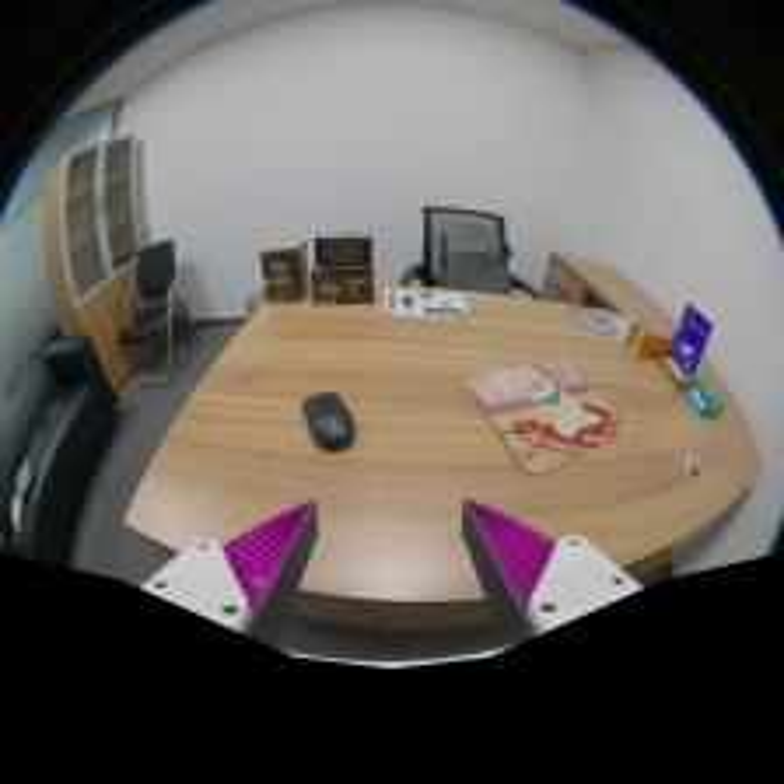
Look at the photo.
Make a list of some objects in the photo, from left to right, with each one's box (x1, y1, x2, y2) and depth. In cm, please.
1. black mesh office chair: [119, 242, 200, 388], 175.7 cm
2. brown cardboard box: [259, 242, 308, 304], 65.7 cm
3. black computer mouse: [301, 392, 357, 452], 39.8 cm
4. brown cardboard box: [312, 266, 374, 304], 67.9 cm
5. white printed paper: [385, 287, 469, 315], 72.6 cm
6. black mesh office chair: [399, 206, 542, 298], 125.5 cm
7. colorful mouse pad: [466, 360, 620, 472], 44.8 cm

